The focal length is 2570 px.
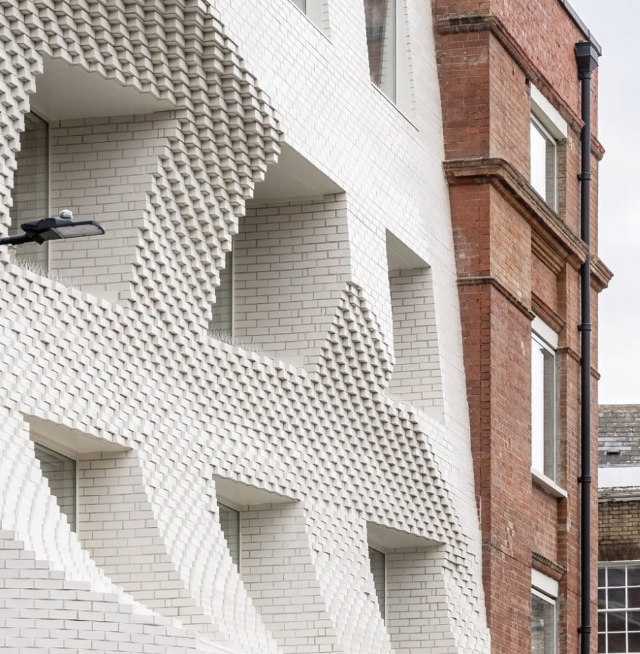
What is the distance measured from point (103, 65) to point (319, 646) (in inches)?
253

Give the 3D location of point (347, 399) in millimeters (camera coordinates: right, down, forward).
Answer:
(291, 765, 27234)

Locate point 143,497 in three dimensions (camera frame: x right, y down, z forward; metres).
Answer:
(-1.55, 1.49, 22.50)

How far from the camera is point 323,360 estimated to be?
87.4ft

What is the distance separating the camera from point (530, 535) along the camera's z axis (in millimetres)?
32181

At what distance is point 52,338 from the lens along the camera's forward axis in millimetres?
21882

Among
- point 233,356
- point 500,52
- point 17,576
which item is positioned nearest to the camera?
point 17,576

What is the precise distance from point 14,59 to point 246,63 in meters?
3.00

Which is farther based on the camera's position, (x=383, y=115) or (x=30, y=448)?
(x=383, y=115)

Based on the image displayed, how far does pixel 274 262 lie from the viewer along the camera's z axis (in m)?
27.0

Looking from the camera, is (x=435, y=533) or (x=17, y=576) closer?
(x=17, y=576)

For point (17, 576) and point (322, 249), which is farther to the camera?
point (322, 249)

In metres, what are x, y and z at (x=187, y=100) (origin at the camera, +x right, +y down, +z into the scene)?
(-1.21, -2.07, 23.72)

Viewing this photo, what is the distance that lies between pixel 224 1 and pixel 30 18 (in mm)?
2564

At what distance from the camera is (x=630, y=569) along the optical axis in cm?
4706

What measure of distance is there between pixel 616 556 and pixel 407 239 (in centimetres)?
1951

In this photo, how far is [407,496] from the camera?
28545 mm

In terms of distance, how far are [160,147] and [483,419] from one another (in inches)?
314

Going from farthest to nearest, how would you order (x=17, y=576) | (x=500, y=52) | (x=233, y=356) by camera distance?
(x=500, y=52) > (x=233, y=356) > (x=17, y=576)

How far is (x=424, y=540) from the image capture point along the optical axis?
2911 cm

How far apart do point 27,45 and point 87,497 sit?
13.1 feet

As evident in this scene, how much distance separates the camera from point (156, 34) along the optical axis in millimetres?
23220

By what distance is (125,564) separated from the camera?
73.3 feet
